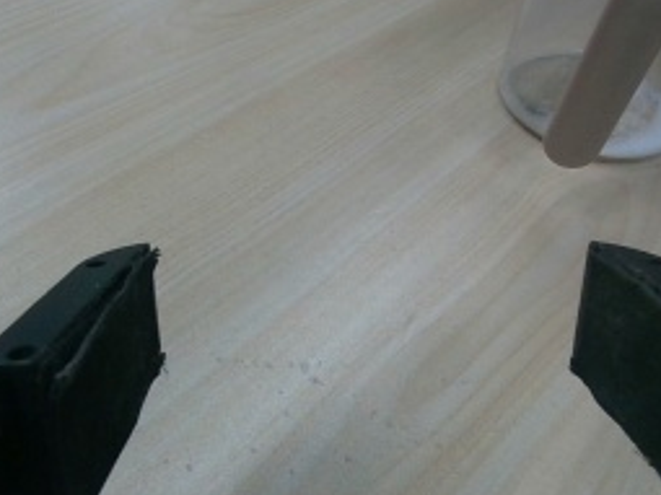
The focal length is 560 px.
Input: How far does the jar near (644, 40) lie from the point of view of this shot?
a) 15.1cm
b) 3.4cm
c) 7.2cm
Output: a) 15.1cm
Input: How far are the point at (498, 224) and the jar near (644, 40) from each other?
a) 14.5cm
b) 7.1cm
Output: b) 7.1cm
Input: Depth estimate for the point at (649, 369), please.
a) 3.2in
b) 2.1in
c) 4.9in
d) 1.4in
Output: a) 3.2in
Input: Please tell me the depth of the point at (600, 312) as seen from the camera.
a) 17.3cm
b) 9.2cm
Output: b) 9.2cm
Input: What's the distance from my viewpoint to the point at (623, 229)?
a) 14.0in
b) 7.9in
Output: b) 7.9in
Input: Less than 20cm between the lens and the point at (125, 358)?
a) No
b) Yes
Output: b) Yes
